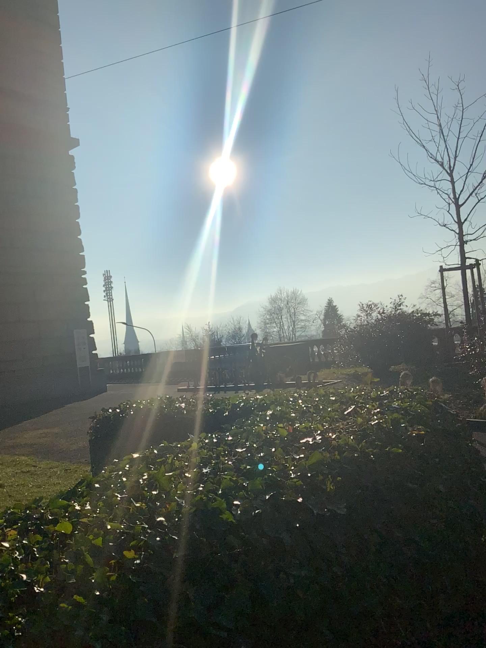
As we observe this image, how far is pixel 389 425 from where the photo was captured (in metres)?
2.52

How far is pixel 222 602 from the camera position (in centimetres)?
125

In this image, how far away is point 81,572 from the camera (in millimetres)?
1167

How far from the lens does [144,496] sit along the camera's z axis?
5.37 feet

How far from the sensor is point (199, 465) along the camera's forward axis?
1906 mm

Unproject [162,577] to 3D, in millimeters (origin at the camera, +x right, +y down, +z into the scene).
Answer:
(-182, 591, 1223)

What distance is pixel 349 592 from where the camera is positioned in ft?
5.37

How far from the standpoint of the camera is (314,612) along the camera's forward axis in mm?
1454

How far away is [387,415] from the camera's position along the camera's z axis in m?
2.68

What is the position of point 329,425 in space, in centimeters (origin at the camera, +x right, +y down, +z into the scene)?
(39, 48, 238)

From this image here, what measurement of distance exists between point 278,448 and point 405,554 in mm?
567

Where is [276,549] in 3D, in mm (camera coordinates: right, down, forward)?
(94, 641, 1485)

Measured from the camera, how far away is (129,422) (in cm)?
458

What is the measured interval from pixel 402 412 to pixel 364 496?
928 mm

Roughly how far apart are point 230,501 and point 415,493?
931mm
